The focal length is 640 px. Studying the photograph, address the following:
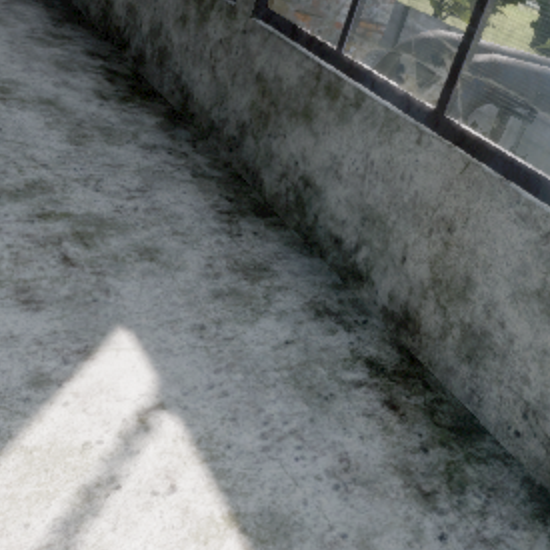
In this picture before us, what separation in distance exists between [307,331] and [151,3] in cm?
302

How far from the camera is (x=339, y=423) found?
2.17 metres

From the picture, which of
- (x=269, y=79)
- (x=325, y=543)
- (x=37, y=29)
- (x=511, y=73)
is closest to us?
(x=325, y=543)

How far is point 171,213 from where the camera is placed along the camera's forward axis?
9.91ft

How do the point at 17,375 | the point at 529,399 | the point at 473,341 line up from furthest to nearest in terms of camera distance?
the point at 473,341 > the point at 529,399 > the point at 17,375

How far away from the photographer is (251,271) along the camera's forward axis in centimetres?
279

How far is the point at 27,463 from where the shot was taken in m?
1.80

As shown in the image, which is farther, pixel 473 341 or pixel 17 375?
pixel 473 341

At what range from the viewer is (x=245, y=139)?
139 inches

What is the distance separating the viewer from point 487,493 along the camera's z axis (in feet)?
6.79

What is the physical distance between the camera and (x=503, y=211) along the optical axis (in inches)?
84.8

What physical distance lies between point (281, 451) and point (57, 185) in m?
1.62

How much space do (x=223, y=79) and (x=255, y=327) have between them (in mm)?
1805

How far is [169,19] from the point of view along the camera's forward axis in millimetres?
4217

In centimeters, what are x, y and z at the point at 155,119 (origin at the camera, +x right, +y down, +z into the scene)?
(-71, -96, 394)

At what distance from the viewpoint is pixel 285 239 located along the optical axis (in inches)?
122

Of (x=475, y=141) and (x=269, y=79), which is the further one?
(x=269, y=79)

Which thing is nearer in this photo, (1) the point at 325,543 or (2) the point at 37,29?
(1) the point at 325,543

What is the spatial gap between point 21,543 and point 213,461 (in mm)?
483

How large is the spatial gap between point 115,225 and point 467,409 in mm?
1584

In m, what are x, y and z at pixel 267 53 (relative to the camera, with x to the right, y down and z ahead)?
(-0.04, -1.18, 3.30)

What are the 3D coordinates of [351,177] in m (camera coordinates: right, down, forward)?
(0.34, -0.44, 2.82)

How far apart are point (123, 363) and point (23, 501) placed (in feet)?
1.70
